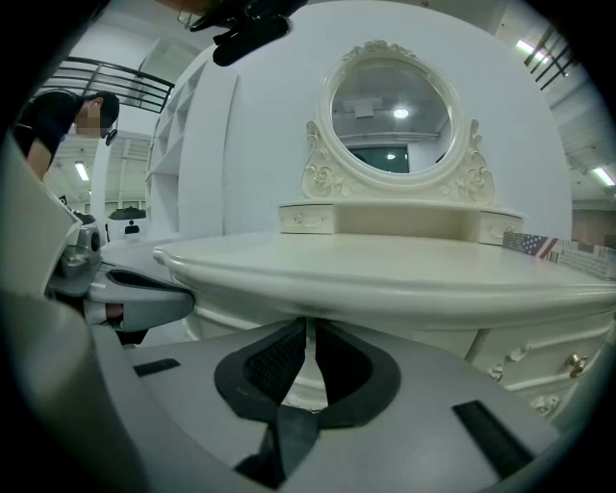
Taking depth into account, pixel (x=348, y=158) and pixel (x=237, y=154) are 58.1 cm apart.
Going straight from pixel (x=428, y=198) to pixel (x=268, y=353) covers 51.0 cm.
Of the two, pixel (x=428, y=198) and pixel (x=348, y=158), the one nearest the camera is pixel (x=428, y=198).
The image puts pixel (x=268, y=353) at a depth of 6.2 cm.
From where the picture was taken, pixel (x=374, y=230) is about 39.0 cm away.
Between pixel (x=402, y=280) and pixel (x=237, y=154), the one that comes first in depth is pixel (x=402, y=280).
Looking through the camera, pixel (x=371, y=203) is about 33.3 cm away.
